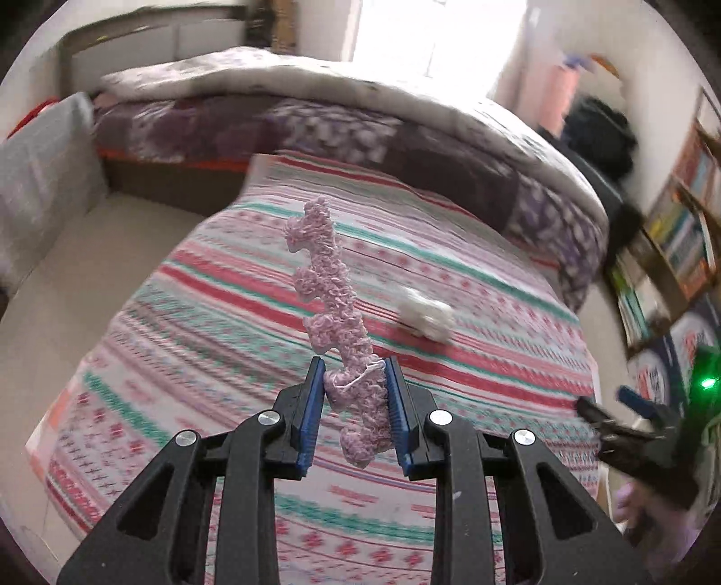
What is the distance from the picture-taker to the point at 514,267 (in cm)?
39.3

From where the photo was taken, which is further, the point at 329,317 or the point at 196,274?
the point at 196,274

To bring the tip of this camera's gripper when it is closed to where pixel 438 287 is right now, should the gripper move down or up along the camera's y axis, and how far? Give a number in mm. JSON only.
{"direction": "up", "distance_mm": 48}

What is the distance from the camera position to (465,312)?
0.315 m

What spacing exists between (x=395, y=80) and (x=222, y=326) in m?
0.663

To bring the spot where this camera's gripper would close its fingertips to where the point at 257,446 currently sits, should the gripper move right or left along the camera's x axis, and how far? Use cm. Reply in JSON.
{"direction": "left", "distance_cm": 2.6}

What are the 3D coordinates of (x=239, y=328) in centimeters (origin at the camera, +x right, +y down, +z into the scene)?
(-11.4, 3.0, 25.8)

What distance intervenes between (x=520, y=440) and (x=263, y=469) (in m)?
0.071

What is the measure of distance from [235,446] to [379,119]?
1.950 ft

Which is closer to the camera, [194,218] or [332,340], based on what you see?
[332,340]

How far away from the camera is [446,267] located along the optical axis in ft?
1.133

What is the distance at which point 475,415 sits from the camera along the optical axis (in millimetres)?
239

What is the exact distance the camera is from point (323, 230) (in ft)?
0.489

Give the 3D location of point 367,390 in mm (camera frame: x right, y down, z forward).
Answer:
(5, 39, 115)

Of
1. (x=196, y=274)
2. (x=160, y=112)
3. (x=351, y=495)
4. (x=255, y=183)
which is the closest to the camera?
(x=351, y=495)

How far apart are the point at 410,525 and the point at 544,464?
18.7 centimetres

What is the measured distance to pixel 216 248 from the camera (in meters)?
0.315

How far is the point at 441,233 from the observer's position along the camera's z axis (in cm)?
39.7

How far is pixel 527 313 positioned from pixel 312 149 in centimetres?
46.9

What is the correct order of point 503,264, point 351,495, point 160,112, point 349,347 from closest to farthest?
point 349,347 → point 351,495 → point 503,264 → point 160,112

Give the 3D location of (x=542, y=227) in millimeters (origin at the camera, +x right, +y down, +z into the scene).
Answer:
(365, -139, 439)

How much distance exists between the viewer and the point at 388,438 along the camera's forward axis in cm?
11.1

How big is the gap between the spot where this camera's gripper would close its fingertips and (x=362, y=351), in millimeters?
12

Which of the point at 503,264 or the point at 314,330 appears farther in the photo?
the point at 503,264

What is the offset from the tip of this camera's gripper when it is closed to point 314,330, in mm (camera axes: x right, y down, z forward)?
(-19, -19, 5)

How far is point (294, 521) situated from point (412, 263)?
0.305 meters

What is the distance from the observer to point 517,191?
43.4 cm
